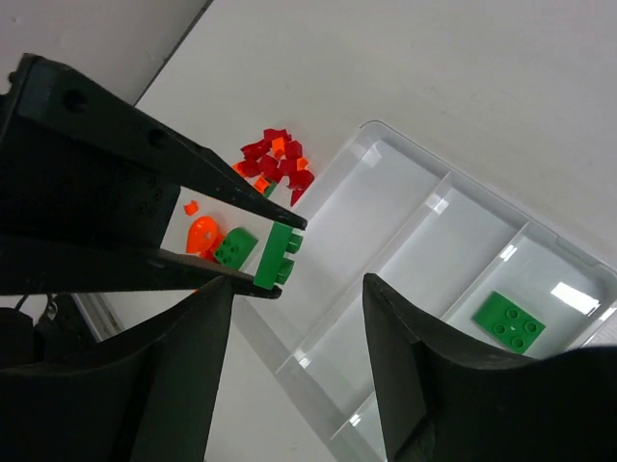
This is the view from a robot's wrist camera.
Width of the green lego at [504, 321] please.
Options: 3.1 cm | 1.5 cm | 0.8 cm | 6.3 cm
3.1 cm
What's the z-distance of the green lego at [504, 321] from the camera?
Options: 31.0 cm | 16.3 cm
31.0 cm
